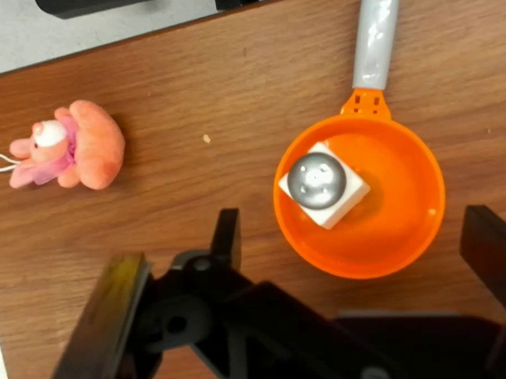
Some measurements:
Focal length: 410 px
width check, the pink plush seen at (72, 149) vs 90 mm: is it wider No.
I'm trying to tell which is farther from the camera, the handle seen at (380, 6) or the pink plush seen at (72, 149). That would be the pink plush.
